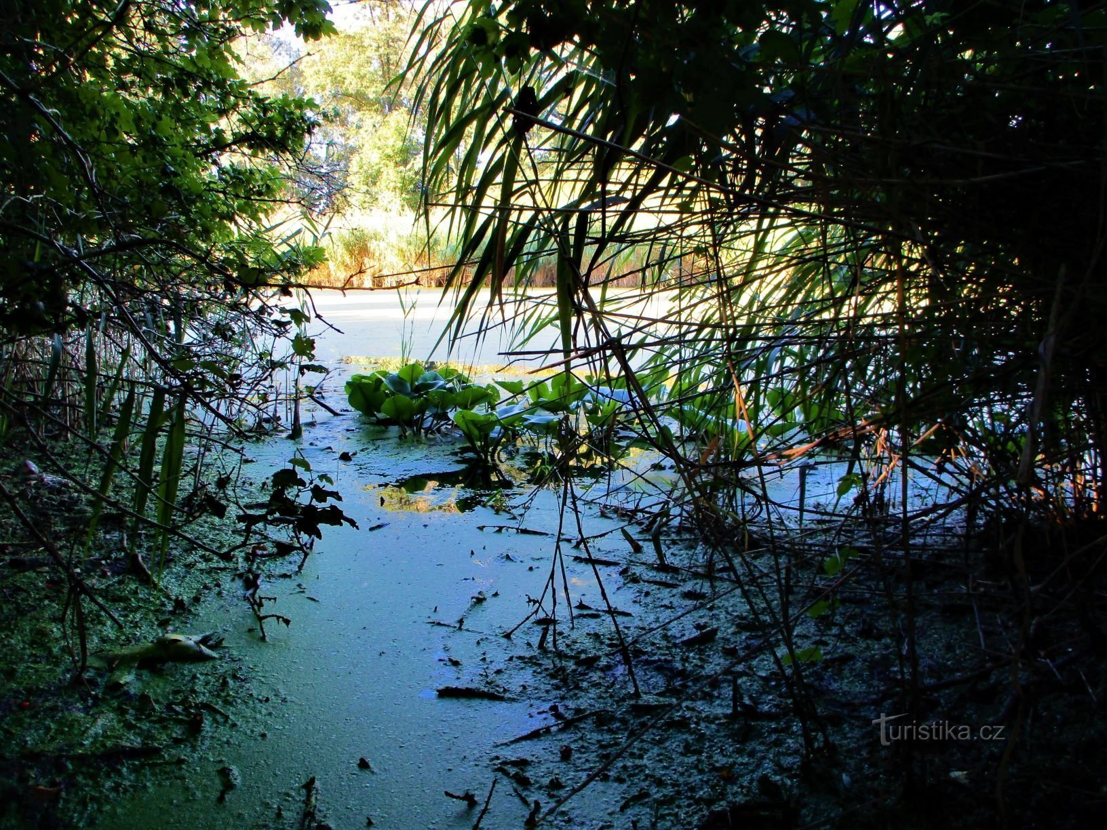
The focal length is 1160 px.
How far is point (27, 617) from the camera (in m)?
3.163
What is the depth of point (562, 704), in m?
2.815
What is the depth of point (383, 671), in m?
2.981
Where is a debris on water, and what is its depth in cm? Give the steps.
Pixel: (166, 651)
Endpoints: (98, 658), (222, 643)
Size in pixels = sqrt((222 - 98)^2 + (658 - 643)^2) = 125 px
True size ≈ 32.6 cm
Distance from the camera = focal length * true size / size in pixels = 1160 * 32.6 / 125 = 302.5 cm
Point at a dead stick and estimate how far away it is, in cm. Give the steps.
Pixel: (551, 727)
Endpoints: (496, 745), (607, 709)
Size in pixels = sqrt((607 - 496)^2 + (745 - 709)^2) = 117 px
True size ≈ 27.0 cm
Distance from the camera = focal length * true size / size in pixels = 1160 * 27.0 / 117 = 267.7 cm
